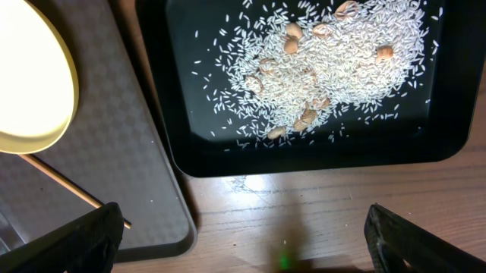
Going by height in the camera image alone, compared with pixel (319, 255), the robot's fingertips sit higher.
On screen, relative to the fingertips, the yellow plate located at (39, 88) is higher.
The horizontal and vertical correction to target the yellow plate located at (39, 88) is 23.0 centimeters left and 0.5 centimeters up.
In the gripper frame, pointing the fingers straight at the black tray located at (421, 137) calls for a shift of 18.6 centimeters right and 3.6 centimeters down.
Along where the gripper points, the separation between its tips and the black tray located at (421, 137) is 15.8 centimeters.
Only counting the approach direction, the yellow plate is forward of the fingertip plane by 20.1 centimeters.
